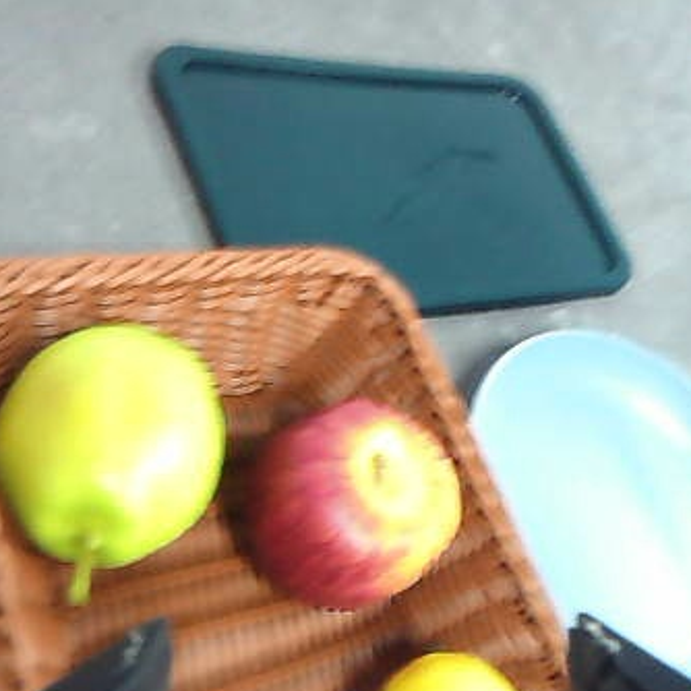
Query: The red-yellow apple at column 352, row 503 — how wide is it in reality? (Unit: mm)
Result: 79 mm.
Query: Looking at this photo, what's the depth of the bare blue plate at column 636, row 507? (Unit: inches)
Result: 19.3 in.
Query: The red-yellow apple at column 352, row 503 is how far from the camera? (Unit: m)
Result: 0.312 m.
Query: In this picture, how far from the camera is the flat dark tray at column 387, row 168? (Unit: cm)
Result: 51.7 cm.
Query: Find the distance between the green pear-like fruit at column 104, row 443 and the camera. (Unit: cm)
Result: 27.7 cm.
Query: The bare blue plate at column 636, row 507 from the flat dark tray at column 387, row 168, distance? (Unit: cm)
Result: 22.7 cm.
